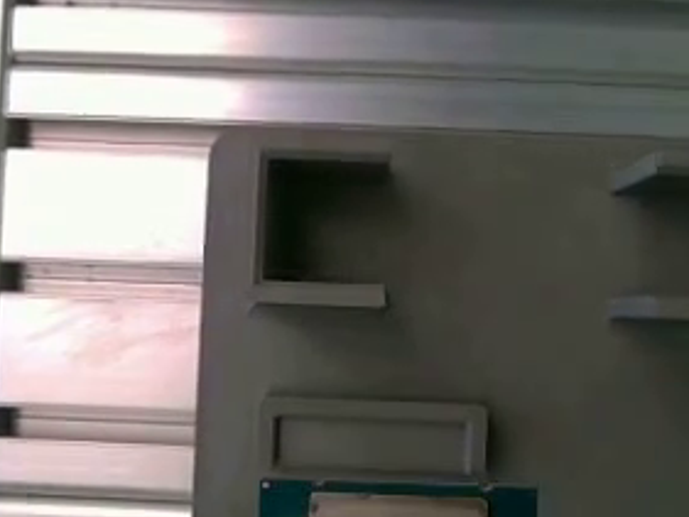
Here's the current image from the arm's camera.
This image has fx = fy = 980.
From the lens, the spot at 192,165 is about 27 centimeters away.
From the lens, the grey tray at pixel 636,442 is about 26 centimeters away.
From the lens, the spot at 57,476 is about 27 centimeters away.
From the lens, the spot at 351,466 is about 25 centimeters away.
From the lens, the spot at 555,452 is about 26 centimeters away.
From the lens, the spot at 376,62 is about 27 centimeters away.
